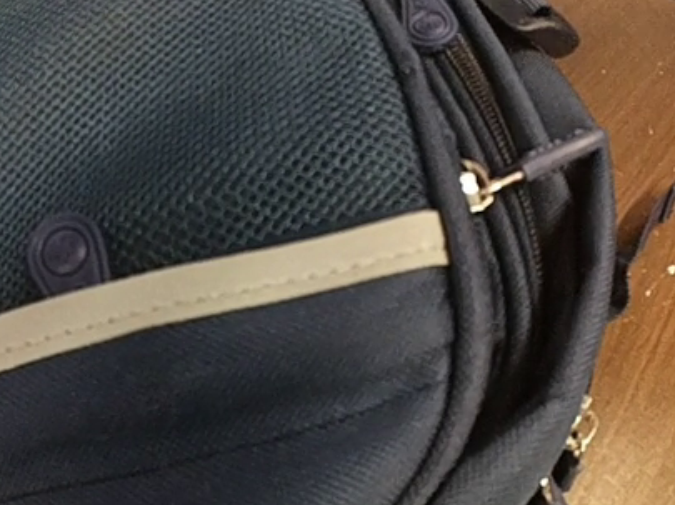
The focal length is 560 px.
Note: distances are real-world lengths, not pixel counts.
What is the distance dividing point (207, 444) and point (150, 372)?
0.051 feet

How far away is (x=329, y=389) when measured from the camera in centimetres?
9.3

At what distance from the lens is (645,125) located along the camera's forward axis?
321 mm

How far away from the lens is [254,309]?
3.70 inches

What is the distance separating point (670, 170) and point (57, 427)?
0.341 metres

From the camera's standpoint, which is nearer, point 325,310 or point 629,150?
point 325,310

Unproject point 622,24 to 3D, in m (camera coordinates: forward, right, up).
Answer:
(0.387, 0.227, 0.187)

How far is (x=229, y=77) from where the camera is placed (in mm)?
107

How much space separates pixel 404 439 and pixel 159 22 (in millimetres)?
93

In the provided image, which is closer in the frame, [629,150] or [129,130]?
[129,130]

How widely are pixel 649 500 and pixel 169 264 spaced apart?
0.217 m

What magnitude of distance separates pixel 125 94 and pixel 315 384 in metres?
0.067

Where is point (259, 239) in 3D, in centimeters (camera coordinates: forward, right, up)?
(9.8, -1.4, 0.2)

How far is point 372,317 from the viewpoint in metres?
0.095

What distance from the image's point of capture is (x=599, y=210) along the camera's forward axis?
0.120 m

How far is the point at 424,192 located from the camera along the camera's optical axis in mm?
103

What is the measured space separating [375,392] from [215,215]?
0.042 meters

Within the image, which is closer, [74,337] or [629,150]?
[74,337]

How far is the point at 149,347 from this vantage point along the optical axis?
0.091 m

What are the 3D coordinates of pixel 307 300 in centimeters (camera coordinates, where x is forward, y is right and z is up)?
(9.5, -0.5, -0.8)

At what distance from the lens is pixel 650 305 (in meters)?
0.248
